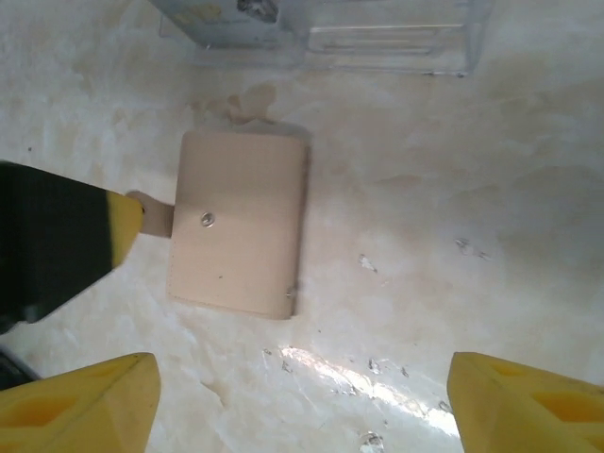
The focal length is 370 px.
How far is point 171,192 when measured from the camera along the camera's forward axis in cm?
28.1

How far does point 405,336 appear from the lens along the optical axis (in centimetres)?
18.7

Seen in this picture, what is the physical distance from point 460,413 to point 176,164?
0.822ft

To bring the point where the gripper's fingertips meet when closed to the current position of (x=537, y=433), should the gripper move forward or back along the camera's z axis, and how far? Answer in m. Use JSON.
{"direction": "back", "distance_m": 0.034}

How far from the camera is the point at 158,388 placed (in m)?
0.094

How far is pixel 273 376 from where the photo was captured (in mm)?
226

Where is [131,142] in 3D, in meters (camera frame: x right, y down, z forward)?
(-0.142, -0.074, 0.308)

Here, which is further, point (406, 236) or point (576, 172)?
point (406, 236)

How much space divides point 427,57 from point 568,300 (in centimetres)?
13.1

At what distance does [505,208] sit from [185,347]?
8.75 inches

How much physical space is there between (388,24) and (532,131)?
0.308 ft

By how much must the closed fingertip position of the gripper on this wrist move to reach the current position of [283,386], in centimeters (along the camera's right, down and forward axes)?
(-1.2, 5.8, 12.9)

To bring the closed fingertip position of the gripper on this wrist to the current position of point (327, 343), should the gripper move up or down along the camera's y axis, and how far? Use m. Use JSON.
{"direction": "down", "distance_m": 0.028}

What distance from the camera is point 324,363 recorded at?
0.686 feet

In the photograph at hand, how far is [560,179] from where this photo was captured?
157mm

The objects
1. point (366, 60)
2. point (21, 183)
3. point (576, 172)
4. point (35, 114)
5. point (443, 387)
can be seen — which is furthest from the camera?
point (35, 114)

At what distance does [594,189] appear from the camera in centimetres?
15.1

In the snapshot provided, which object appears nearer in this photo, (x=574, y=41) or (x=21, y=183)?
(x=21, y=183)

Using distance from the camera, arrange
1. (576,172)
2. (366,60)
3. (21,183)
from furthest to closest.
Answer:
(366,60)
(576,172)
(21,183)

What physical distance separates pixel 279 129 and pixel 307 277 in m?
0.093

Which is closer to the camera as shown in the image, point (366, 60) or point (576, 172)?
point (576, 172)

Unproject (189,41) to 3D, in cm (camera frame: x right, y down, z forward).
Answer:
(-8.5, -14.3, 27.8)

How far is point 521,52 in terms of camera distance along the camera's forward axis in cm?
16.6

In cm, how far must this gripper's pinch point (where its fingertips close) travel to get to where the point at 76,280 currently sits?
10.6

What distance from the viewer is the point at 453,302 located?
0.578 feet

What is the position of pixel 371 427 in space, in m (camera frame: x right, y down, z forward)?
(0.036, 0.104, 0.194)

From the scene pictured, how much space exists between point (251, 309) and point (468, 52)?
0.176 meters
